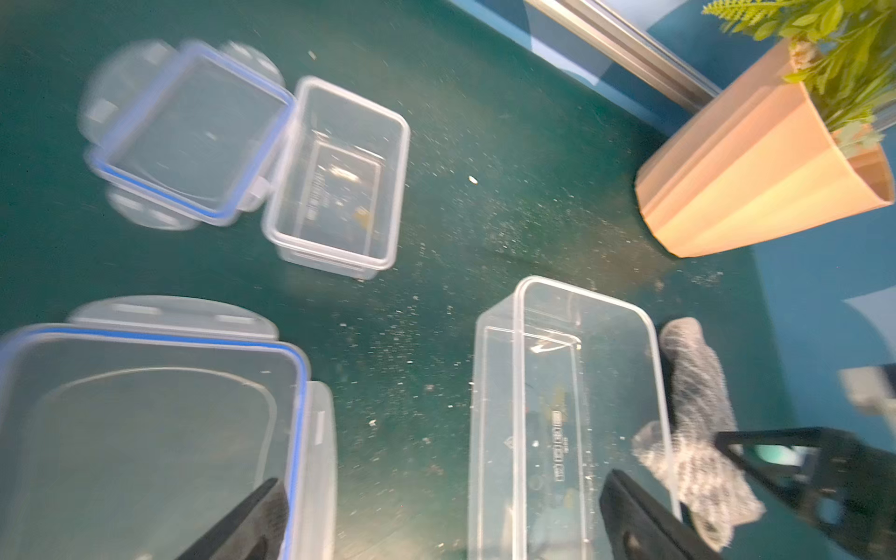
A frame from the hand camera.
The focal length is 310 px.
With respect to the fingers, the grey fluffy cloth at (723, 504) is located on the right.
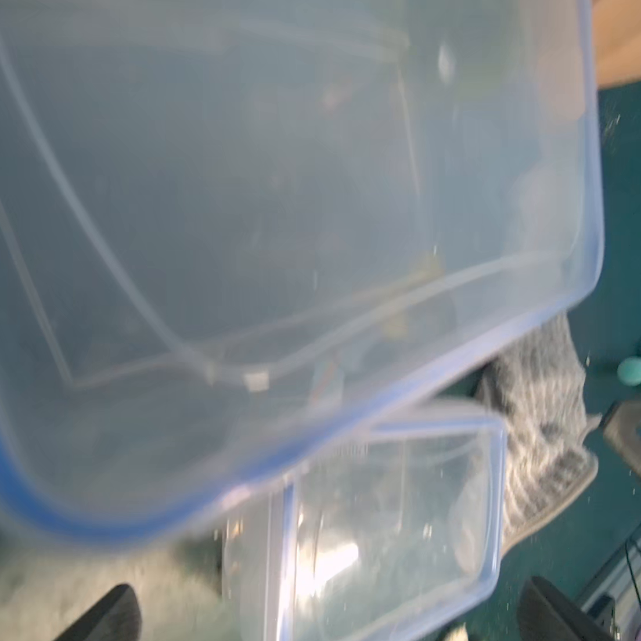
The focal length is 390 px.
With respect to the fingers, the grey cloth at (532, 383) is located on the right.
